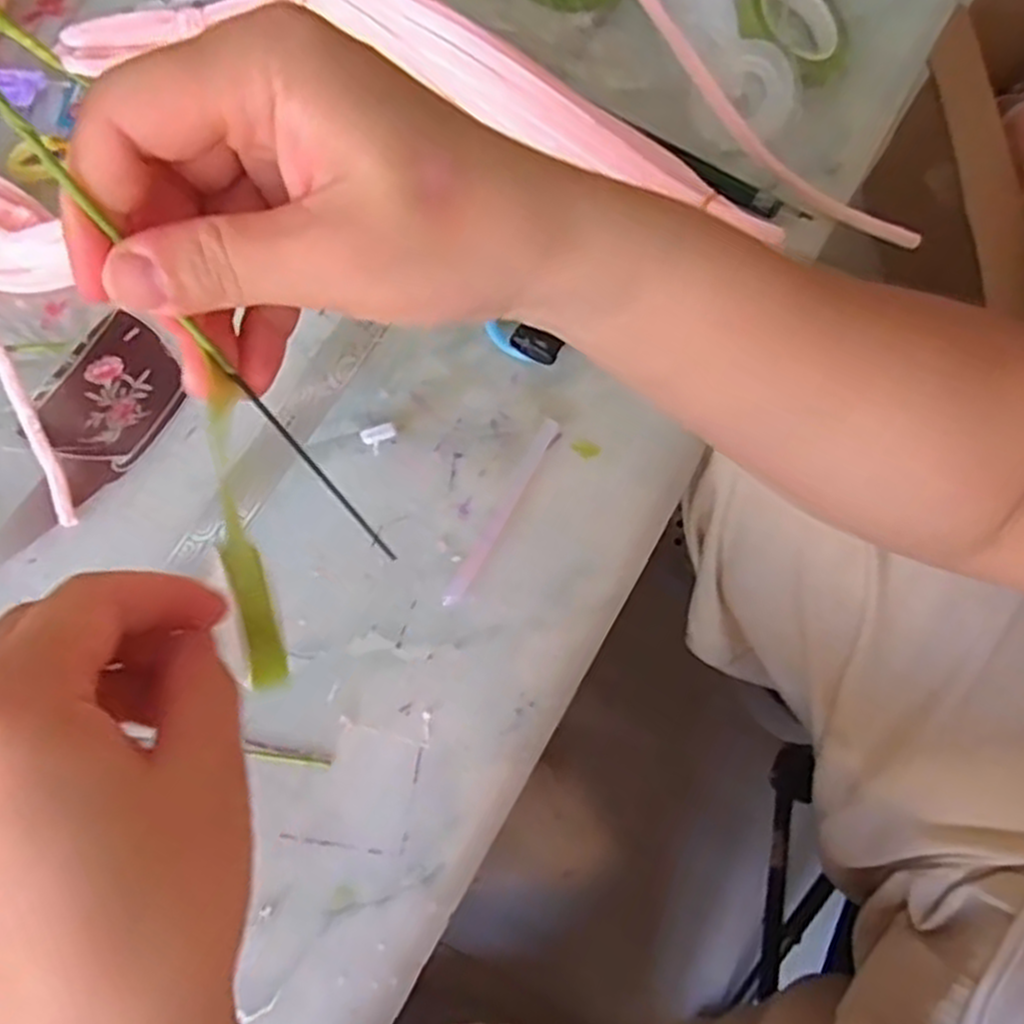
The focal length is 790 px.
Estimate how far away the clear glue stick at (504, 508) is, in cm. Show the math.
Edge pixels: (555, 421), (448, 607)
Actual span: about 9.7 cm
Apparent span = sqrt((555 - 448)^2 + (607 - 421)^2) = 215 px
Distance = focal length * actual span / apparent span = 790 * 9.7 / 215 = 35.6 cm
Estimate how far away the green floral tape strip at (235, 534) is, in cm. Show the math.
Edge pixels: (211, 363), (275, 688)
Actual span: about 9.9 cm
Apparent span = sqrt((275 - 211)^2 + (688 - 363)^2) = 331 px
Distance = focal length * actual span / apparent span = 790 * 9.9 / 331 = 23.6 cm
